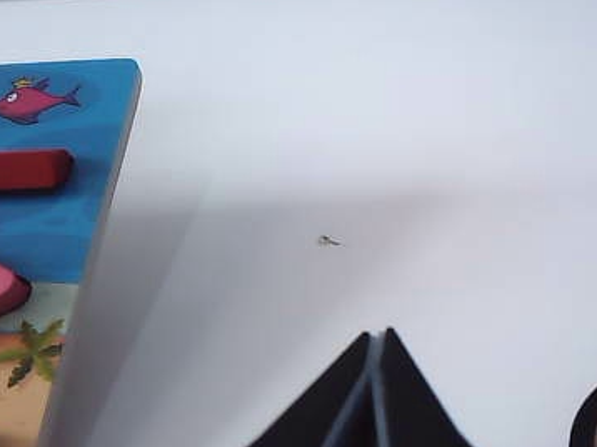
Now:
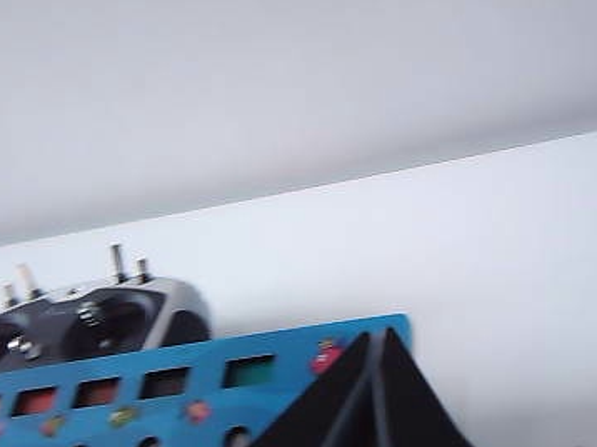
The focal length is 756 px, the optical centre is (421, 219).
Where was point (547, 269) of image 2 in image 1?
[327, 84]
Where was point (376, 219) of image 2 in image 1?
[139, 28]
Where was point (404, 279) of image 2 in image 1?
[160, 83]
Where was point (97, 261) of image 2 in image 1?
out of view
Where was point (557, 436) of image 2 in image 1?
[308, 227]
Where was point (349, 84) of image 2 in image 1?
out of view
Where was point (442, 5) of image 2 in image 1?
out of view
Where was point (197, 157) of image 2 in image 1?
out of view
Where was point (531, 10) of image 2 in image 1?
out of view
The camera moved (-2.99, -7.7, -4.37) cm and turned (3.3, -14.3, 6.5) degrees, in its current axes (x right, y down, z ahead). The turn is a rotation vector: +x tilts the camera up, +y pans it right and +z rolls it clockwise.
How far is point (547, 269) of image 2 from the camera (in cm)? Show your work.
Match in image 1: (327, 84)
Lens distortion: small
Without the rotation = (327, 84) rotated by (-3.3, 14.3, -6.5) degrees = (504, 130)
Disparity in y = 130 - 269 = -139 px
Pixels from centre = 130 - 219 = -89 px
Depth = (focal length * move down - pixels from centre * move ahead) / disparity = (756 * (-7.7) - (-89) * (-4.37)) / (-139) = (-5821.2 - 388.93) / (-139) = -6210.13 / (-139) = 44.7 cm
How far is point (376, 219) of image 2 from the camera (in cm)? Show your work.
Match in image 1: (139, 28)
Lens distortion: small
Without the rotation = (139, 28) rotated by (-3.3, 14.3, -6.5) degrees = (325, 104)
Disparity in y = 104 - 219 = -115 px
Pixels from centre = 104 - 219 = -115 px
Depth = (focal length * move down - pixels from centre * move ahead) / disparity = (756 * (-7.7) - (-115) * (-4.37)) / (-115) = (-5821.2 - 502.55) / (-115) = -6323.75 / (-115) = 55.0 cm
